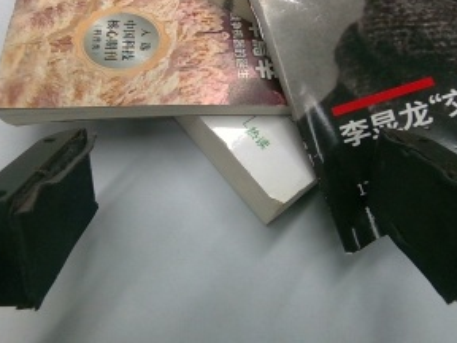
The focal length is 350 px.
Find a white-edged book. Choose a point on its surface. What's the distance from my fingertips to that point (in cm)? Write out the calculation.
Where the fingertips would meet: at (238, 174), depth ~ 11.4 cm
White-edged book: at (254, 165), depth ~ 10.0 cm
Forward = object depth - fingertip depth = 10.0 - 11.4 = -1.4 cm
Right of the fingertips ~ 0.4 cm
Down from the fingertips ~ -0.3 cm
Total distance = sqrt(forward**2 + right**2 + down**2) = sqrt((-1.4)**2 + 0.4**2 + (-0.3)**2) = 1.5 cm
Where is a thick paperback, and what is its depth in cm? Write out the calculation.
Location: (135, 37)
Opposite edges: (4, 43), (250, 34)
Span in pixels = sqrt((250 - 4)**2 + (43 - 34)**2) = 246 px
True span ~ 7.8 cm
Distance from the camera = focal length * true span / span in pixels = 350 * 7.8 / 246 = 11.1 cm
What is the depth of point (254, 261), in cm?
10.5
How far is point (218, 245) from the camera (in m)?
0.11
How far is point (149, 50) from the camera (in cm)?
10.9
